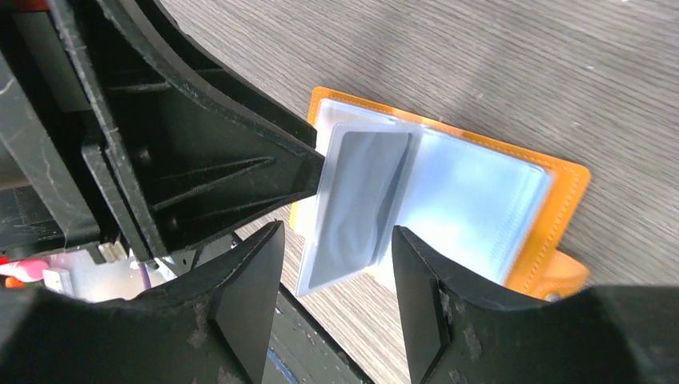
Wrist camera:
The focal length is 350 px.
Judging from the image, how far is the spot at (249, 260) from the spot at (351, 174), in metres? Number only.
0.076
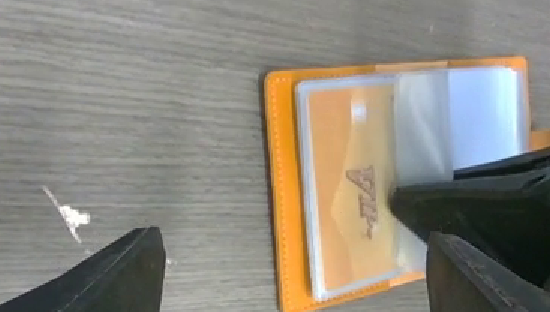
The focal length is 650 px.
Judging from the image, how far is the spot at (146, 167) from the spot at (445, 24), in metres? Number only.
0.164
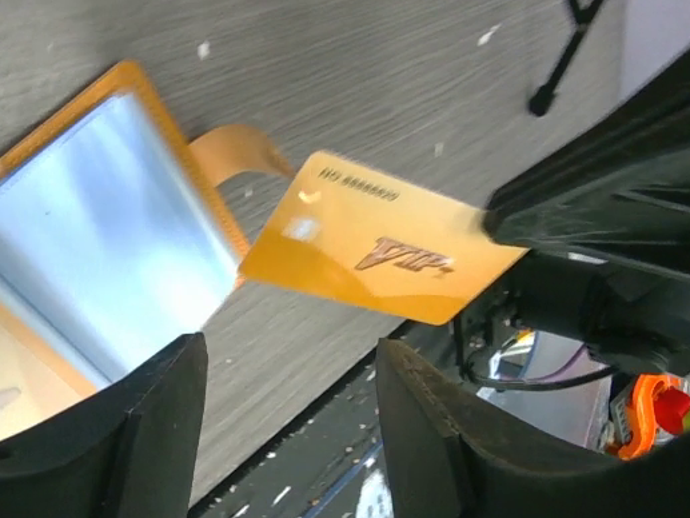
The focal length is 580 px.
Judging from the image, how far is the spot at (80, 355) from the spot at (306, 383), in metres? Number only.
0.142
